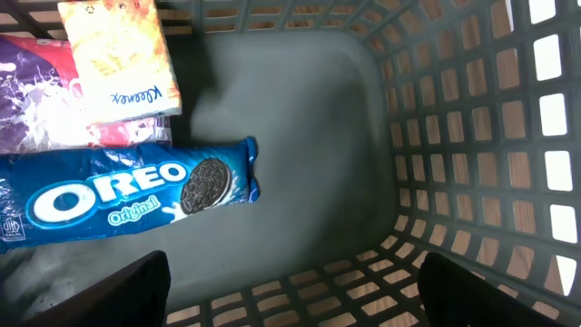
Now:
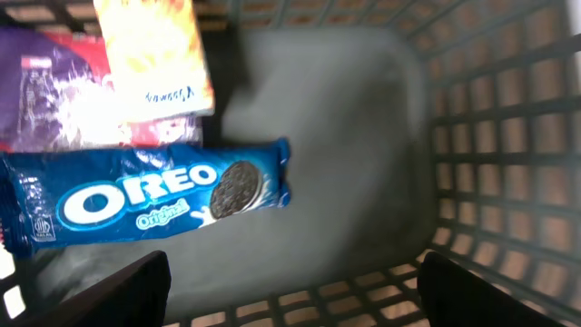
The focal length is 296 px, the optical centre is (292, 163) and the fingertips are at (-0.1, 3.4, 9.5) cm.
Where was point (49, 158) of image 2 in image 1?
[17, 159]
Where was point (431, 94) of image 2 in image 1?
[385, 93]
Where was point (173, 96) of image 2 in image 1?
[141, 97]
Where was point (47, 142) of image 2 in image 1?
[14, 144]
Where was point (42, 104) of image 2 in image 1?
[7, 106]
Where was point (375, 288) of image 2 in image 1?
[342, 273]
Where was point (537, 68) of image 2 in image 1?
[470, 67]
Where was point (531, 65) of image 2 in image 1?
[465, 65]
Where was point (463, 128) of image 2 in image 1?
[413, 123]
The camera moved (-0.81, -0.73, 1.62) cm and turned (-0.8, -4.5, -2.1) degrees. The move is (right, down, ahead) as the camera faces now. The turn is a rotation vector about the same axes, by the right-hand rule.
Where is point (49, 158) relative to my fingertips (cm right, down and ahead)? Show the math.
In image 1: (17, 159)
Lens distortion: small
With the camera's turn undone = (17, 159) rotated by (0.8, 4.5, 2.1) degrees = (58, 146)
Disparity in y = 146 - 158 = -12 px
Pixels from centre = 146 - 163 = -17 px
Depth = (focal length × move down - pixels from centre × move ahead) / disparity = (296 × (-0.73) - (-17) × 1.62) / (-12) = (-216.08 - (-27.54)) / (-12) = -188.54 / (-12) = 15.7 cm
Right of the camera ≈ -13.1 cm
Down from the camera ≈ -0.3 cm
Offset = (right, down, depth) - fingertips = (-13.1, -0.3, 15.7) - (-0.1, 3.4, 9.5) = (-13.0, -3.7, 6.2) cm
Would closing now pinch that exact spot? no
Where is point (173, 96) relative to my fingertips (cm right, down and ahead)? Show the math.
In image 1: (141, 97)
Lens distortion: small
With the camera's turn undone = (141, 97) rotated by (0.8, 4.5, 2.1) degrees = (171, 90)
Disparity in y = 90 - 96 = -6 px, too small to triangulate
Depth ≈ 16.6 cm
Right of the camera = (x - centre x) × depth / focal length = (173 - 292) × 16.6 / 296 = -6.7 cm
Down from the camera = (y - centre y) × depth / focal length = (96 - 163) × 16.6 / 296 = -3.8 cm
Offset = (right, down, depth) - fingertips = (-6.7, -3.8, 16.6) - (-0.1, 3.4, 9.5) = (-6.6, -7.2, 7.1) cm
Would closing now pinch that exact spot? no
